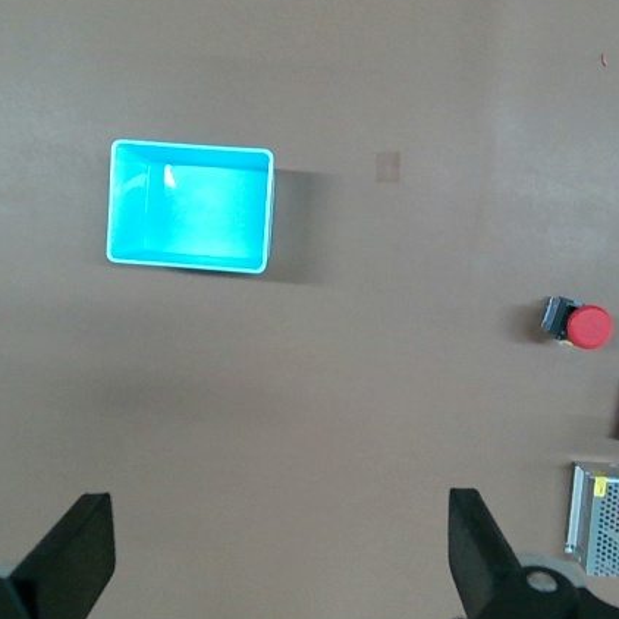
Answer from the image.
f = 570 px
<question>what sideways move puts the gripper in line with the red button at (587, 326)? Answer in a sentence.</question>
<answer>To be in line with the red button at (587, 326), the fingertips should slide 24.1 cm to the right.</answer>
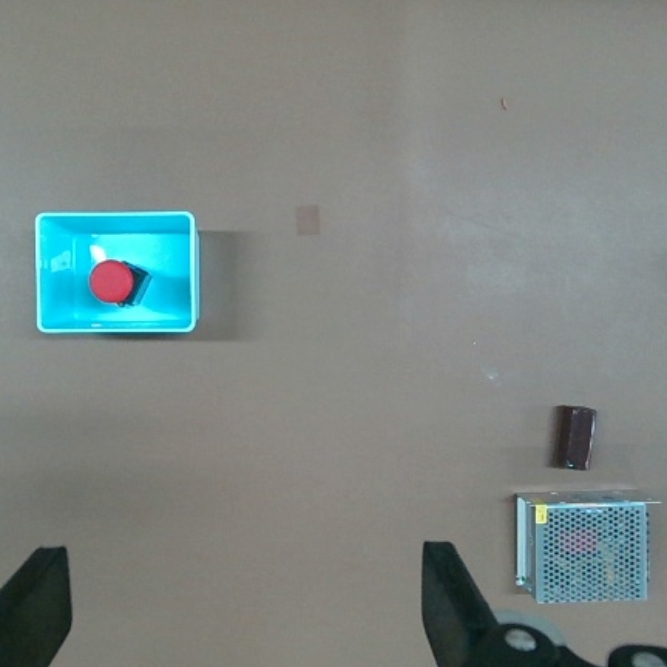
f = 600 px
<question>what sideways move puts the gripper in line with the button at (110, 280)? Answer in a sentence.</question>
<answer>To be in line with the button at (110, 280), the fingertips should slide 14.7 cm to the left.</answer>
